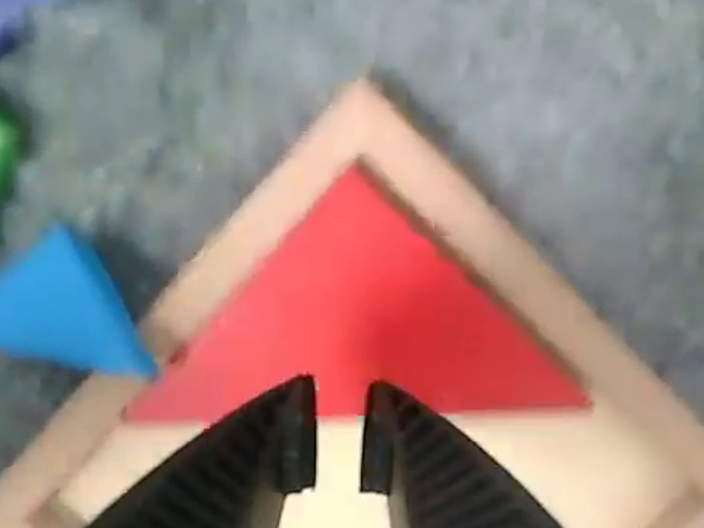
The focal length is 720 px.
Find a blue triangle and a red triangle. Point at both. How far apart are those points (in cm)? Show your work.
Blue triangle: pixel (53, 307), depth ≈ 13.4 cm
Red triangle: pixel (355, 302), depth ≈ 14.0 cm
Offset across the image ≈ 5.5 cm
Depth offset = 14.0 − 13.4 = 0.6 cm
Straight-line distance = √(offset across the image² + depth offset²) = √(5.5² + 0.6²) = 5.5 cm
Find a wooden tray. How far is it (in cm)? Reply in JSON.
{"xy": [637, 479], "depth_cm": 15.7}
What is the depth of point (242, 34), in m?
0.136
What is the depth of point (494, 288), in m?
0.142
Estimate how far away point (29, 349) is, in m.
0.136
